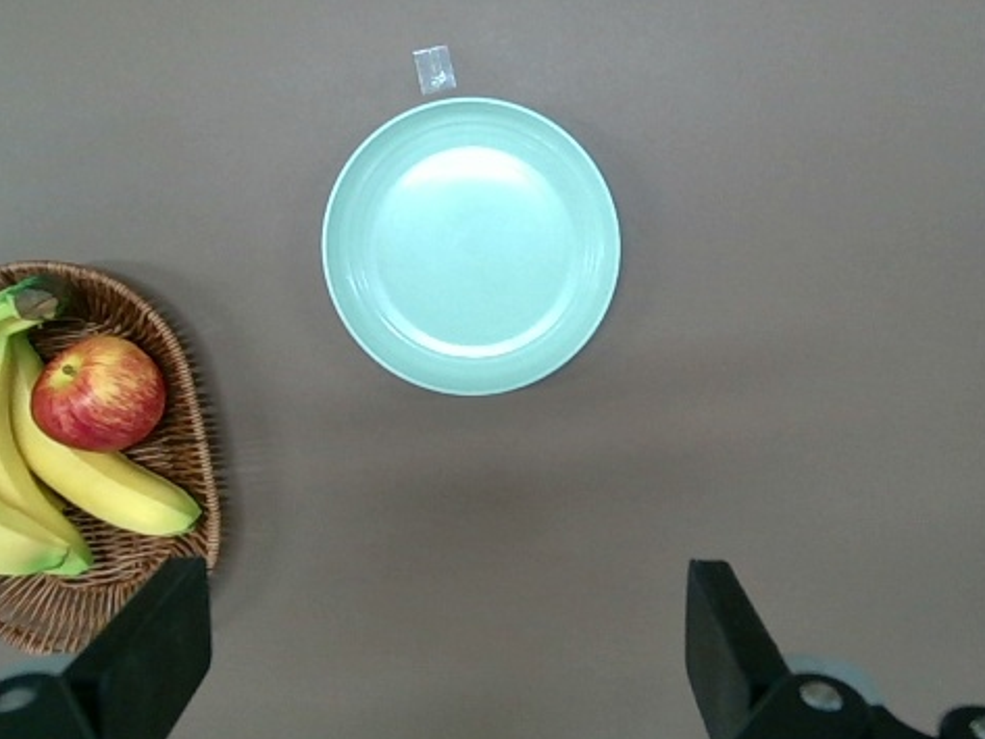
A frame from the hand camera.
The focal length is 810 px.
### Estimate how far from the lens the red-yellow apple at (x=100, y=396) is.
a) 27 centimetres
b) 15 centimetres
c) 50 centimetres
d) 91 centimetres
c

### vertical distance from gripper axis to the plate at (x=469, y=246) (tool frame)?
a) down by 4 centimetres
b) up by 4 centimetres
b

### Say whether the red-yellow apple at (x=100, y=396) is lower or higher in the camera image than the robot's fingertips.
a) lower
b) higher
b

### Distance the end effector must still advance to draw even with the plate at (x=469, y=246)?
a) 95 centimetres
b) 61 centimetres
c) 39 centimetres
c

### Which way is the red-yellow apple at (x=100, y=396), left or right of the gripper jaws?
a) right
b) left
b

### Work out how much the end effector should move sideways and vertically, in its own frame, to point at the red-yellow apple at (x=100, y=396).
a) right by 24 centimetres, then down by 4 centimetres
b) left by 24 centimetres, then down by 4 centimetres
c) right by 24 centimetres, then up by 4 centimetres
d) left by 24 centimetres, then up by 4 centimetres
b

